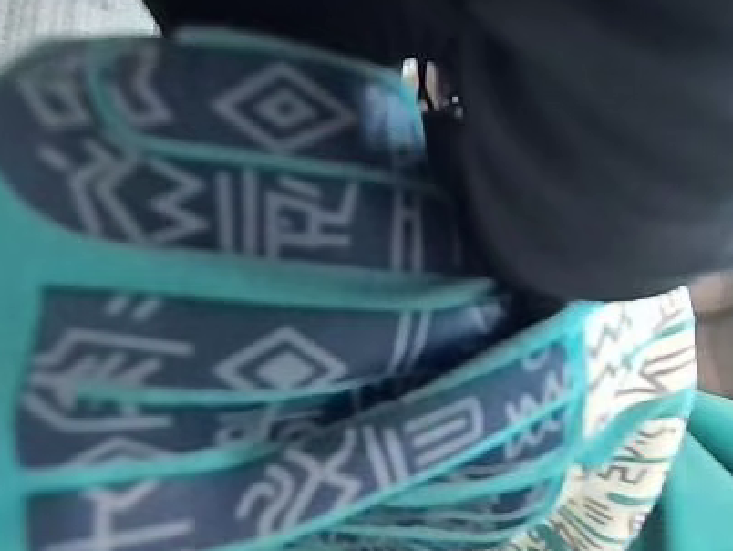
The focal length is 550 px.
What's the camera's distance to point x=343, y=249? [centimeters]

7.0 cm

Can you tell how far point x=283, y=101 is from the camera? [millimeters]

69 mm

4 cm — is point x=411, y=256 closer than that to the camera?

No

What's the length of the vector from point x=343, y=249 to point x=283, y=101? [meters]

0.019 m

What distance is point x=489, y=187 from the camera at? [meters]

0.066 m

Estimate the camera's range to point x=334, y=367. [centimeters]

7.0 cm

